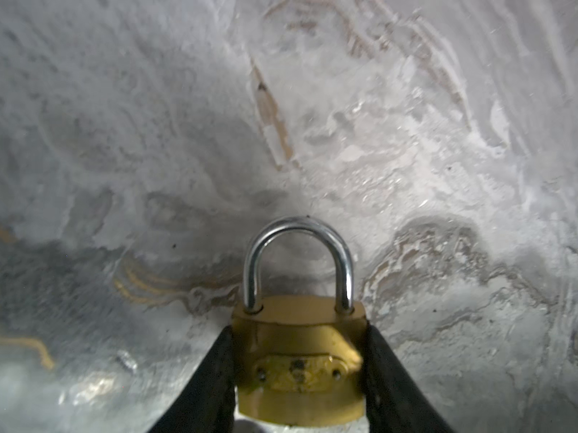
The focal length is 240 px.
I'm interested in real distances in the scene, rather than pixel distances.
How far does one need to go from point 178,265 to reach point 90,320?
0.116 ft

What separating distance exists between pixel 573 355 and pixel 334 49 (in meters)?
0.34

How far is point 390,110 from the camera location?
14.3 centimetres

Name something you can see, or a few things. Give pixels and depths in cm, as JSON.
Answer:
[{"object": "short-shackle padlock", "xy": [296, 375], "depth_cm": 8.2}]

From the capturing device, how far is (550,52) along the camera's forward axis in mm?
200

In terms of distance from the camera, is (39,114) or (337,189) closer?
(39,114)

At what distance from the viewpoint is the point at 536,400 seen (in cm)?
20.7

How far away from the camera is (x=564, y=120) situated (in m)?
0.21

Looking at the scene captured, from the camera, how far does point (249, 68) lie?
0.379 feet

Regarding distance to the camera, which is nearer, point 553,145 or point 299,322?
point 299,322

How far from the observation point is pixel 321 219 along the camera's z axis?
131 millimetres

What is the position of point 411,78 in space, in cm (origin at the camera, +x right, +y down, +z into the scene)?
(8.0, -8.3, 14.8)

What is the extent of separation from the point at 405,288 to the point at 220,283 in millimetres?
113

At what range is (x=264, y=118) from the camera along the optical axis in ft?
0.39

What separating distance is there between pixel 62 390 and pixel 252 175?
4.18 inches

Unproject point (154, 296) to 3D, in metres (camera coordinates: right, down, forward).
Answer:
(-0.057, 0.031, 0.108)

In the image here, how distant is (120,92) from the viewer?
100 mm

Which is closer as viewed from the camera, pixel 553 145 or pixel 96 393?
pixel 96 393
